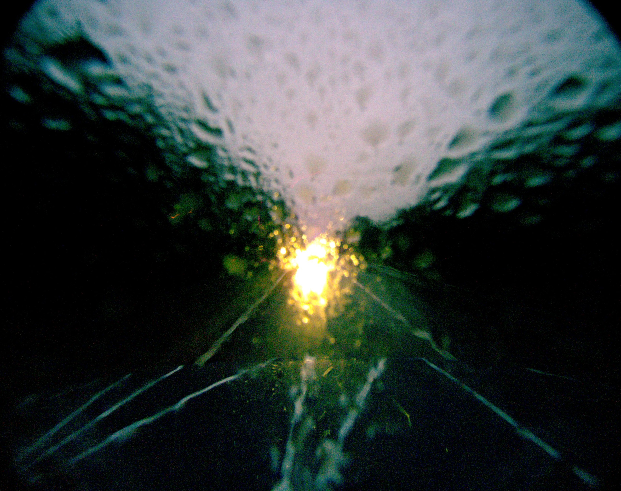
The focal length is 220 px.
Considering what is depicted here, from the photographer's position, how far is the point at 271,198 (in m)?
40.2

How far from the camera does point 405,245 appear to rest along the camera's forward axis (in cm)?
3993

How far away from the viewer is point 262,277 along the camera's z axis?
12.6 m

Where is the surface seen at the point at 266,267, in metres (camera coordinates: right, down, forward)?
(-4.08, 1.74, 19.61)

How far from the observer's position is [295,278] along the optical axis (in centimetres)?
1110

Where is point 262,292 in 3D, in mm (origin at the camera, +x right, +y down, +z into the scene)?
(-1881, 1686, 8340)

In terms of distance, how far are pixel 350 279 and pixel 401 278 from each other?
2.49m

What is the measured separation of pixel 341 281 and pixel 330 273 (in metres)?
2.93

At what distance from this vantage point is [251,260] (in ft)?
108

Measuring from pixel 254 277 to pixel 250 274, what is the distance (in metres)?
1.63

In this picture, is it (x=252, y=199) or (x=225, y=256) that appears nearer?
(x=225, y=256)

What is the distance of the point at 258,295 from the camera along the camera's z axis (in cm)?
786

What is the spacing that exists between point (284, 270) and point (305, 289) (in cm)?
780

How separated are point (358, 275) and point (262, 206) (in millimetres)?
29535

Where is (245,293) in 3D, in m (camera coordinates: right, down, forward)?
(-2.52, 1.74, 8.31)

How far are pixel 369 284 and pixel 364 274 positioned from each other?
3393 millimetres

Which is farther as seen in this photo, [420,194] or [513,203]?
[420,194]

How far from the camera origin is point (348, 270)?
14.1 metres

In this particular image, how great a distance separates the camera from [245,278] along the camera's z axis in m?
12.8

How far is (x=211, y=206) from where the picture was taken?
774 inches

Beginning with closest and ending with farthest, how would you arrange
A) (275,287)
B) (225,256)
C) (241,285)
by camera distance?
(275,287)
(241,285)
(225,256)

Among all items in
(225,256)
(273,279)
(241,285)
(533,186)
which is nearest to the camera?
(241,285)

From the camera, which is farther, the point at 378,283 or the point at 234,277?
the point at 234,277
